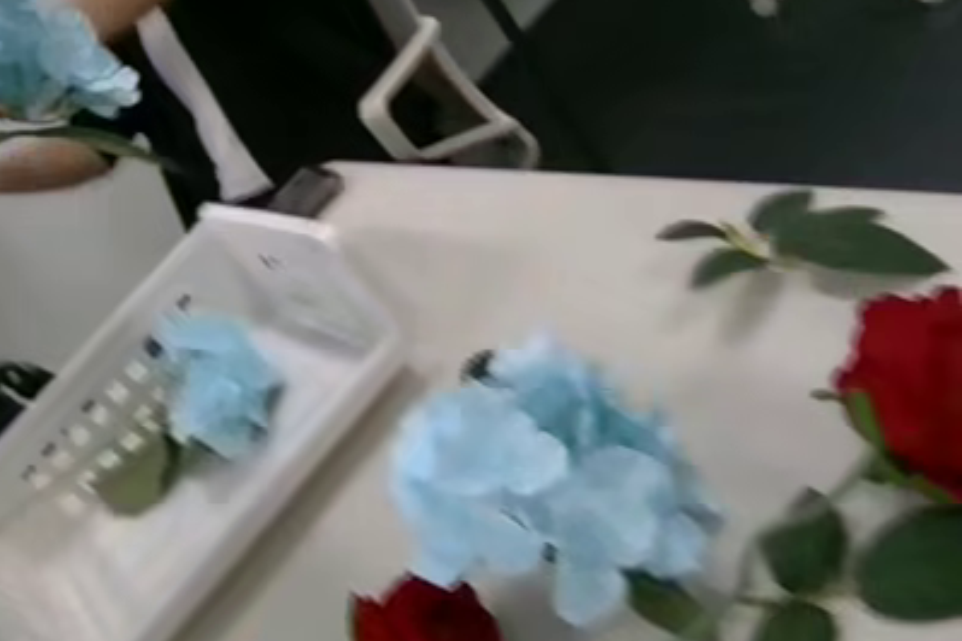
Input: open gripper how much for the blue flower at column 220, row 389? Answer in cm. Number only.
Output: 8.6
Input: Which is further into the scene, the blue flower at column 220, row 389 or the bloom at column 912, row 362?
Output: blue flower
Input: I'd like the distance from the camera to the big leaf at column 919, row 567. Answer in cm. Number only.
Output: 37.2
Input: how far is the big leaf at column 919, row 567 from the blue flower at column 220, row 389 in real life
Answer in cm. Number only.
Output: 48.7
